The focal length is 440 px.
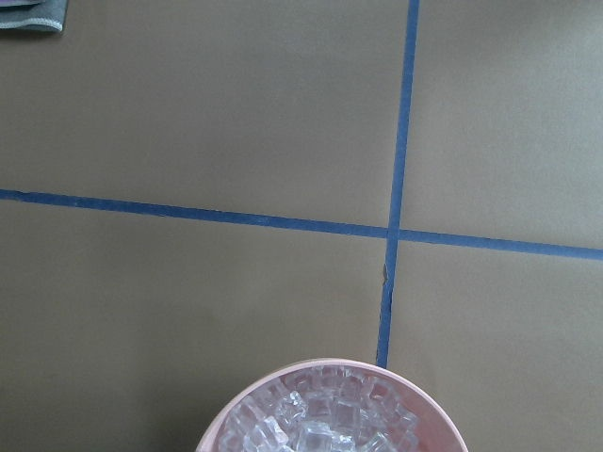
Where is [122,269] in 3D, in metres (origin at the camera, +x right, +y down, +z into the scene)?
(-0.161, 0.041, 0.391)

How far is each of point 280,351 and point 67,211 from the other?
0.754 feet

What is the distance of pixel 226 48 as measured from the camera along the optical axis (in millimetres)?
407

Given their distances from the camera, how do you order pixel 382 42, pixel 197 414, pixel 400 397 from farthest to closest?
pixel 382 42
pixel 197 414
pixel 400 397

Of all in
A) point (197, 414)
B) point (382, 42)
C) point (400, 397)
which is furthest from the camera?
point (382, 42)

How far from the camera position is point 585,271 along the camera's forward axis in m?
0.412

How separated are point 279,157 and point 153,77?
13.8cm

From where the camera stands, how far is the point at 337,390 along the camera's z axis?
34.7 cm

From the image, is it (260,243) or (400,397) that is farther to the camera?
(260,243)

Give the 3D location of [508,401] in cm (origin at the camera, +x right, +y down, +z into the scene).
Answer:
(19.0, 16.4, 40.2)

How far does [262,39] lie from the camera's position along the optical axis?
1.344 ft

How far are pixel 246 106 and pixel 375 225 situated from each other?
163 millimetres

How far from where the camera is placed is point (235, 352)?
392 millimetres

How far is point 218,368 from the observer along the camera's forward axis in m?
0.390

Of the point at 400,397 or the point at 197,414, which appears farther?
the point at 197,414

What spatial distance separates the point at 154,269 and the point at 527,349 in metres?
0.351

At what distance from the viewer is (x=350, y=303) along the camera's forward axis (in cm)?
39.9

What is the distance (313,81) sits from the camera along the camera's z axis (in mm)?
409

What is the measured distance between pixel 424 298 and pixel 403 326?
0.032m

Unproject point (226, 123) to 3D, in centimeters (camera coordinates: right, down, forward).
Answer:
(-7.0, -9.3, 40.4)

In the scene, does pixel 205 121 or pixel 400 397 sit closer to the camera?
pixel 400 397

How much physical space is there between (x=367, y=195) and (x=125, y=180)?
0.222 metres

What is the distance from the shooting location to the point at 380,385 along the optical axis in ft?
1.147
